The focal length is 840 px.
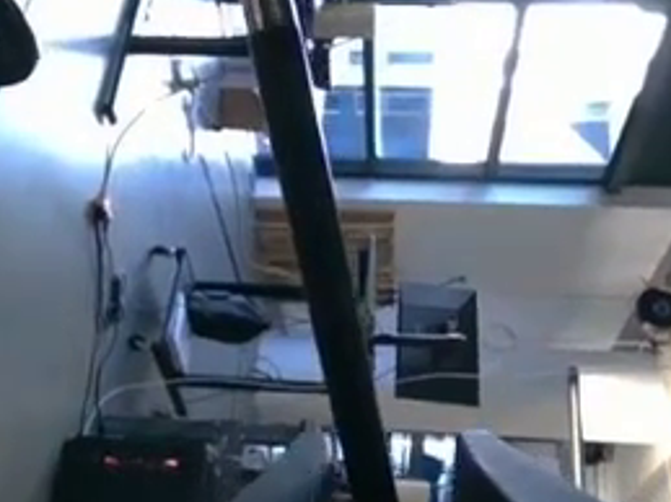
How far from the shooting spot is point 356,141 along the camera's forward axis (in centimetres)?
574.6

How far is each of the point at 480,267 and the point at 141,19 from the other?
319.0 cm

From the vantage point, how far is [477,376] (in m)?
3.473

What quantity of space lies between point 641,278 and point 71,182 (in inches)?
161.77

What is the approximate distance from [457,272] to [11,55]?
5.472 meters

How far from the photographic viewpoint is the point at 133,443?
9.487 ft

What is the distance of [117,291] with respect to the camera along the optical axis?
330.0 cm

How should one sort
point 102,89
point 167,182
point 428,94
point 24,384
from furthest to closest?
point 428,94 > point 167,182 > point 102,89 > point 24,384

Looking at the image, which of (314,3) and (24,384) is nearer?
(24,384)

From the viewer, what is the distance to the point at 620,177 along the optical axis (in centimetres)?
545.9

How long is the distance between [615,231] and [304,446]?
18.732 feet

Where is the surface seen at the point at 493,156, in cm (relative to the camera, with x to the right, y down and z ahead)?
(104.8, -61.7, 565.3)

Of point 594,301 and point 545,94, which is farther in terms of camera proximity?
point 594,301

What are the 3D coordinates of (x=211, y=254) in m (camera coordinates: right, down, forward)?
(-0.713, 0.029, 4.845)

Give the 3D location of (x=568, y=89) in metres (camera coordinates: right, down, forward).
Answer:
(1.391, -0.957, 5.114)

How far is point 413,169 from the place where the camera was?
5907 millimetres

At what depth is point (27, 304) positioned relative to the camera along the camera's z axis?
2.553 m

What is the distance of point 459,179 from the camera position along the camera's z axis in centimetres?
584.6

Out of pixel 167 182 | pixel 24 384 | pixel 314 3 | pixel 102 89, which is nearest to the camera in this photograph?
pixel 24 384

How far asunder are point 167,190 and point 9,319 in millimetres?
1581

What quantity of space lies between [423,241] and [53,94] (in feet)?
11.619

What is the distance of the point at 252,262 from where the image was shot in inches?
231.31

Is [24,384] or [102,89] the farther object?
[102,89]
